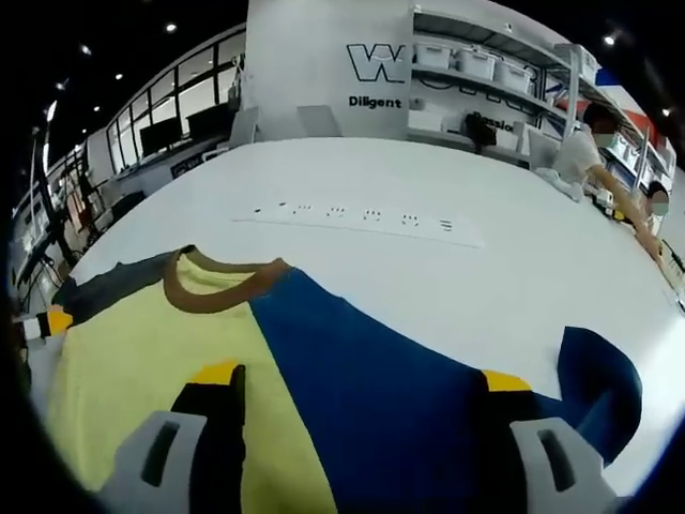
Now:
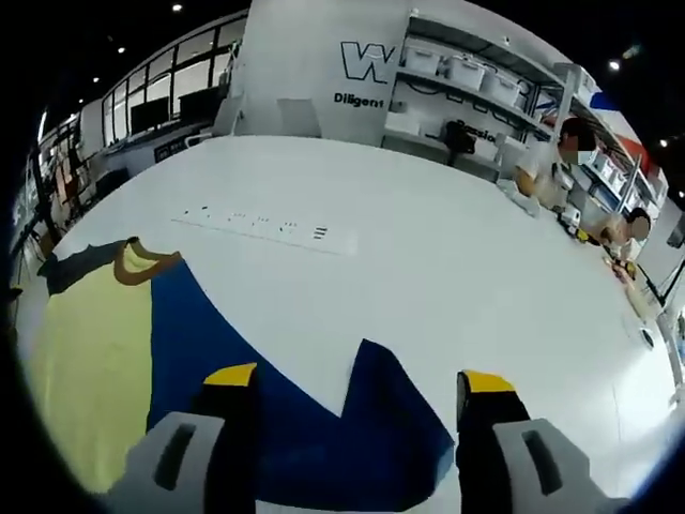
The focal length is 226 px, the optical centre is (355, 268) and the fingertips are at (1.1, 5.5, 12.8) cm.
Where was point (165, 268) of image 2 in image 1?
[270, 283]
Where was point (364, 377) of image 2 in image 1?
[572, 361]
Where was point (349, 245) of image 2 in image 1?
[476, 235]
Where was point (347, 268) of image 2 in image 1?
[492, 258]
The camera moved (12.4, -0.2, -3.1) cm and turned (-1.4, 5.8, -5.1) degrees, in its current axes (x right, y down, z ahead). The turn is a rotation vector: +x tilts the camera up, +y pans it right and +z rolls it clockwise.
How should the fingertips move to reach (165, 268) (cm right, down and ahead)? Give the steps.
Match in image 1: (270, 283)
Lens distortion: too large to triangulate
Depth ~ 18.6 cm
Right of the camera ~ -21.2 cm
Down from the camera ~ -0.1 cm
From the fingertips = (right, down, depth) - fingertips = (-21.2, -0.1, 18.6) - (1.1, 5.5, 12.8) = (-22.3, -5.6, 5.8) cm
Would closing now pinch that exact spot? no
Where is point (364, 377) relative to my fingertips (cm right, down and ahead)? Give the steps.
Match in image 1: (572, 361)
Lens distortion: too large to triangulate
Depth ~ 15.0 cm
Right of the camera ~ 0.6 cm
Down from the camera ~ 7.8 cm
From the fingertips = (right, down, depth) - fingertips = (0.6, 7.8, 15.0) - (1.1, 5.5, 12.8) = (-0.5, 2.3, 2.2) cm
Would closing now pinch that exact spot? no
